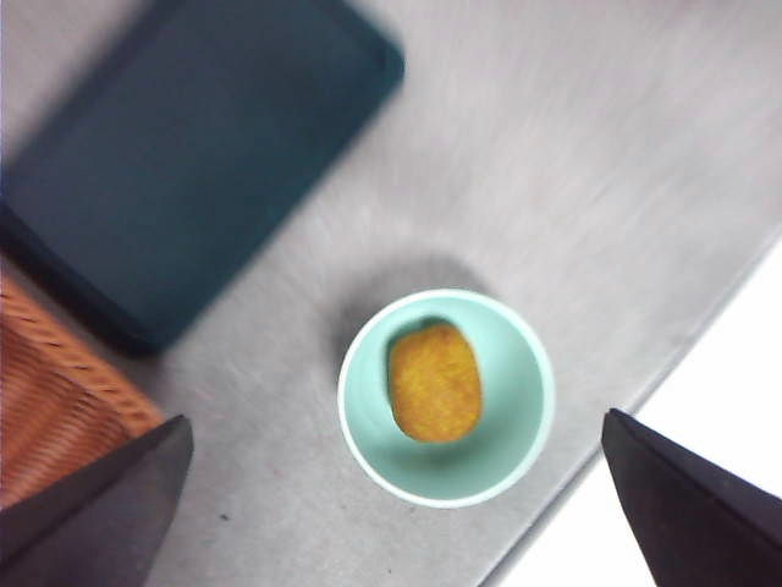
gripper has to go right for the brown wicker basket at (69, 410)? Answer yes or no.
No.

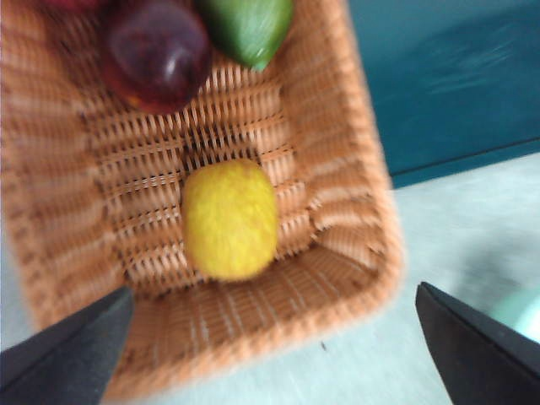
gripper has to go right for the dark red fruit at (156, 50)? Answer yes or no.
No.

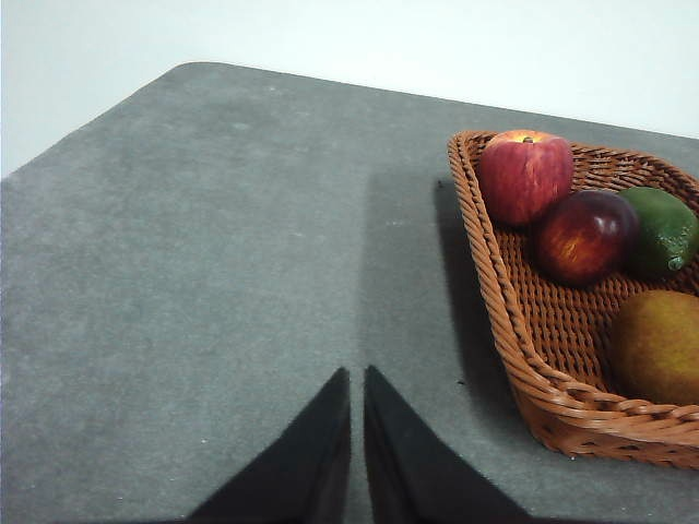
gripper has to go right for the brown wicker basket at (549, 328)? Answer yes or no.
Yes.

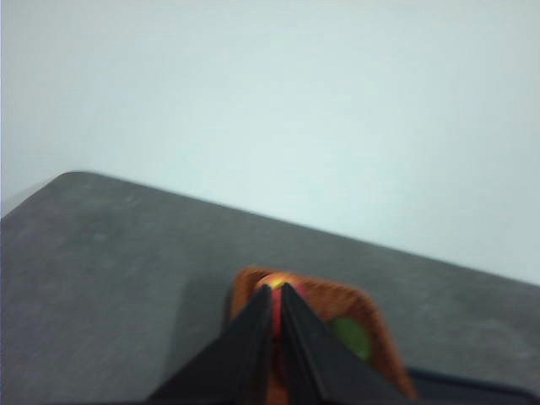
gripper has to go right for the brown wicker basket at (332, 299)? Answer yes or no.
Yes.

